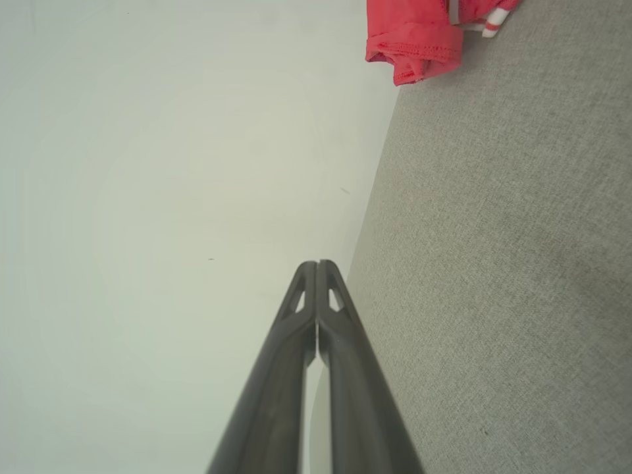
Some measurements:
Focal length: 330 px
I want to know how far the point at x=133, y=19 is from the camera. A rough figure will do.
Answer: 19 in
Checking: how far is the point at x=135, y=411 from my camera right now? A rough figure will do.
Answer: 32 in
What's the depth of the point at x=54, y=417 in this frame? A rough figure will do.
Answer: 32 in
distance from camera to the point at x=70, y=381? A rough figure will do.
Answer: 30 in
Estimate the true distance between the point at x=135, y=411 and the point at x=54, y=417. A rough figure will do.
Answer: 8 in
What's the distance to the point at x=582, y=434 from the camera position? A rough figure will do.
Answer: 5 in
